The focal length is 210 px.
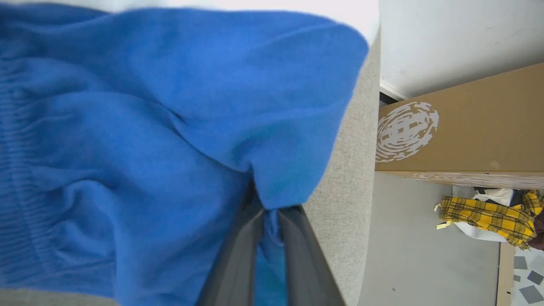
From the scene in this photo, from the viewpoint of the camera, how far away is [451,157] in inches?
21.35

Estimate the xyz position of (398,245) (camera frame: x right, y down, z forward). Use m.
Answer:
(0.510, 0.374, 0.827)

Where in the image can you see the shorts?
(140,127)

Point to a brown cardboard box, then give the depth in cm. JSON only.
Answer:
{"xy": [464, 127], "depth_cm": 52.2}

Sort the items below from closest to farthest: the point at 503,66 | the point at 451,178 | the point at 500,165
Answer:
the point at 500,165
the point at 503,66
the point at 451,178

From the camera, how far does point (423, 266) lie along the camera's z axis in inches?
32.91

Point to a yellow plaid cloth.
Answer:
[489,214]

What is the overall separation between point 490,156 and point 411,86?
1.019 feet

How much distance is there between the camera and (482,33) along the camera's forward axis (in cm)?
42.8

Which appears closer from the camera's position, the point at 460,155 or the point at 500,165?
the point at 500,165

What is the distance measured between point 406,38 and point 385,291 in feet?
2.57

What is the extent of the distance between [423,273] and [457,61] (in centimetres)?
79.1

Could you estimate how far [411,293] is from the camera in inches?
30.06

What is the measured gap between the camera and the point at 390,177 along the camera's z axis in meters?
0.85

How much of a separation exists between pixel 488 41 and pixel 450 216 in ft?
2.74

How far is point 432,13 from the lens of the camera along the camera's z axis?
1.364 ft

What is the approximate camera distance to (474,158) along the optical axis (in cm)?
49.3

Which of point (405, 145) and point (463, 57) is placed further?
point (405, 145)

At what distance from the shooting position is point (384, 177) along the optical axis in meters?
0.84

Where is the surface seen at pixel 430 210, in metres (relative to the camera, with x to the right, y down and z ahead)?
(0.736, 0.274, 0.953)
